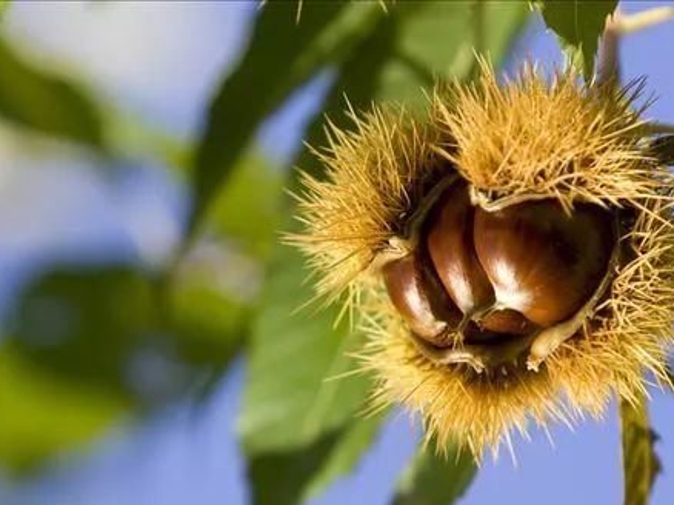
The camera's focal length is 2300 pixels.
Q1. For my lab report, what is the width of the spiky chestnut husk?
[1] 0.045 m [2] 0.025 m [3] 0.080 m
A1. 3

Q2. What's the grasp width for the chestnut near (543, 256)?
[1] 0.026 m [2] 0.054 m
A2. 1

Q3. Find the distance between the spiky chestnut husk and the camera.
[1] 0.435 m [2] 0.292 m
A3. 1

